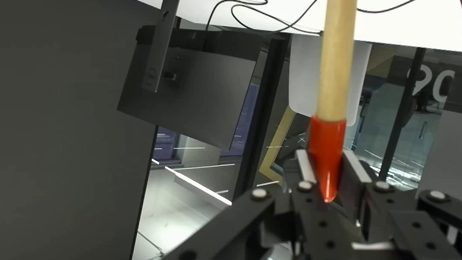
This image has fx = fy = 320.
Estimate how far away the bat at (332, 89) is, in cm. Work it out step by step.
Real size: about 1.4 cm
Endpoints: (319, 88), (348, 91)
Size in the image = sqrt((348 - 319)^2 + (91 - 88)^2) = 29 px
Distance = focal length * real size / size in the image = 320 * 1.4 / 29 = 15.4 cm
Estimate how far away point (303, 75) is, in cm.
183.7
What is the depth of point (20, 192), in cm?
158.7
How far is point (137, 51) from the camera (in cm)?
131.9
